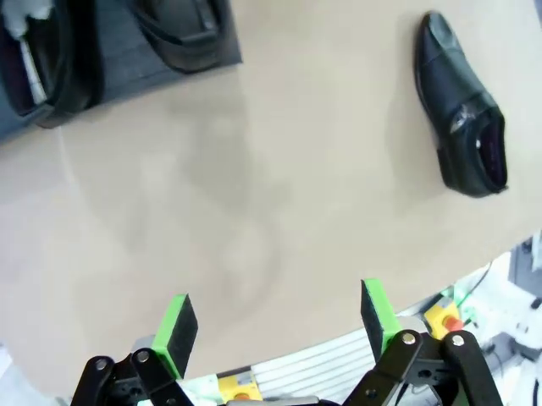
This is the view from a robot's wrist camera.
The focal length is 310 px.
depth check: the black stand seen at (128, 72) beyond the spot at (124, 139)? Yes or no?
No.
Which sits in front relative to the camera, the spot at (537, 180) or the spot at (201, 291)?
spot at (201, 291)
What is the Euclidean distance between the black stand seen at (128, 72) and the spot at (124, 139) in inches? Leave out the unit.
3.6
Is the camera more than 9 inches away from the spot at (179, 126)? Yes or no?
Yes.
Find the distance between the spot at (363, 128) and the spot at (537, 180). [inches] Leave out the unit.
19.0
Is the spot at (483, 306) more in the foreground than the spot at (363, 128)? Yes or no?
No.
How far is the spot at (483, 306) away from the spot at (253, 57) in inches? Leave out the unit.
29.0
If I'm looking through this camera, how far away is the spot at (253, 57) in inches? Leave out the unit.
12.9
